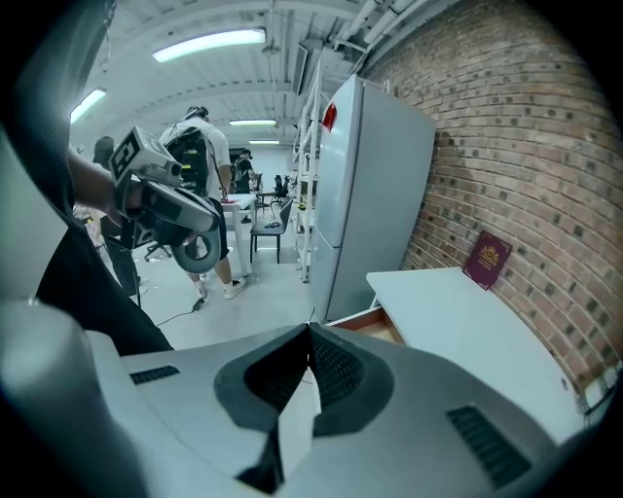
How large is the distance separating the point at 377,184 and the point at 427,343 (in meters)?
0.679

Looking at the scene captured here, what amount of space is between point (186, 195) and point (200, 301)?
4.130ft

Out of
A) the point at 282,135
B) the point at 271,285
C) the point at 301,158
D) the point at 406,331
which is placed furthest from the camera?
the point at 282,135

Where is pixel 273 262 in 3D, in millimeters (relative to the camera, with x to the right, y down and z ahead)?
(-480, 153, 1821)

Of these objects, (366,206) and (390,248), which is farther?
(390,248)

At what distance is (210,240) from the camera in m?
0.804

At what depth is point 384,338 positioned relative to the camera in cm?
48.5

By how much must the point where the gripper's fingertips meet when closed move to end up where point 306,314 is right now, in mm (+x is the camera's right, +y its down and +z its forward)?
(-34, 493, 1077)

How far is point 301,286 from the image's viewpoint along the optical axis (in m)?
1.483

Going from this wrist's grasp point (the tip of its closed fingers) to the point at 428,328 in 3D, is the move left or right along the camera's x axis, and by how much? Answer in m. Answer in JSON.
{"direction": "right", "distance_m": 0.311}

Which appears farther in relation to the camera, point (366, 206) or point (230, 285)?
point (230, 285)

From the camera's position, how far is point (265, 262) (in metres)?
1.803

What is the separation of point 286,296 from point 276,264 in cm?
55.6

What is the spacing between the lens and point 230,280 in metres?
1.177

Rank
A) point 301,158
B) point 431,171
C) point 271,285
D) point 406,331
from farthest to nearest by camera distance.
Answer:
point 301,158, point 271,285, point 431,171, point 406,331

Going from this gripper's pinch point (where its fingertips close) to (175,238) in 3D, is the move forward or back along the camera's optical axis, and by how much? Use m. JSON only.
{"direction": "forward", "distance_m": 0.072}

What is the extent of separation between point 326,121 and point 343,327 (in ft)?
3.484

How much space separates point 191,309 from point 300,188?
185.5 cm

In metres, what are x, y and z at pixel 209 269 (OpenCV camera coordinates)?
(-0.608, 0.119, 0.780)

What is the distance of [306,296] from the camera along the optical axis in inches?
54.04

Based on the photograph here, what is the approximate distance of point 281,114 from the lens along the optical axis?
9.986ft

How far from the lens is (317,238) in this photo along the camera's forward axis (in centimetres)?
108.5

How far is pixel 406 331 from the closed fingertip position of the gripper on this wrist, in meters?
0.332

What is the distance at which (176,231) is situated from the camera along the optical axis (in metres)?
0.172

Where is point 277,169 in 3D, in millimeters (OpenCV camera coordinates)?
(-1001, -2432, 4074)

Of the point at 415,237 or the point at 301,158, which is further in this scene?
the point at 301,158

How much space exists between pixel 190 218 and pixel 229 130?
5.254 m
